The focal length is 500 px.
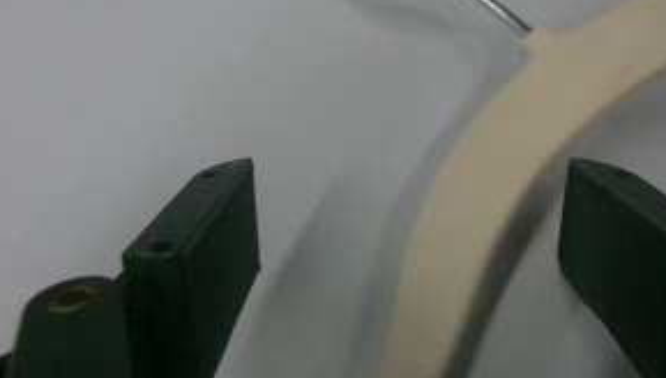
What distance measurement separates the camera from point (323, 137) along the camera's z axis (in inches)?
5.16

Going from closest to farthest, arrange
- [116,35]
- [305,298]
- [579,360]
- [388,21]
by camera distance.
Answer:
[579,360], [305,298], [388,21], [116,35]

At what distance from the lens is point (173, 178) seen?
13.6cm

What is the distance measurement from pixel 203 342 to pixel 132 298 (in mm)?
12

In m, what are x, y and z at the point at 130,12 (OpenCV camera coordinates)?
(-0.066, -0.058, 0.164)

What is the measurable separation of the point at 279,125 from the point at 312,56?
0.02m

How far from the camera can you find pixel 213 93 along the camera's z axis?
0.14 meters

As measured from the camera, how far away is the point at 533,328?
0.10 metres

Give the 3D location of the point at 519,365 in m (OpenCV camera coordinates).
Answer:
(0.037, 0.035, 0.098)

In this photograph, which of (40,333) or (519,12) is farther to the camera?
(519,12)

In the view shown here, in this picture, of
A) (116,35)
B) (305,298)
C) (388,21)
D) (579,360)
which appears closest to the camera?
(579,360)

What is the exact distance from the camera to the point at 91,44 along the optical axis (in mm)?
163

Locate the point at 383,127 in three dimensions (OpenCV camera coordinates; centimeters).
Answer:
(1.3, -1.6, 12.8)

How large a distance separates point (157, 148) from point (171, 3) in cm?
5.3

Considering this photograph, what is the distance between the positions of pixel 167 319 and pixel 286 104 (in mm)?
79

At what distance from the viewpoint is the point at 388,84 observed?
0.435 feet

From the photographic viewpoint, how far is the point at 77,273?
0.429 ft

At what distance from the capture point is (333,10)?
0.477 feet

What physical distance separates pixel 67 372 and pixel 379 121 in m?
0.09

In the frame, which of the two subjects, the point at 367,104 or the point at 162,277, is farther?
the point at 367,104

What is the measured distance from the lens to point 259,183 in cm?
13.1

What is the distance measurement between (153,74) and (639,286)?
13.7 centimetres

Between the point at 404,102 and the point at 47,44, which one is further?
the point at 47,44
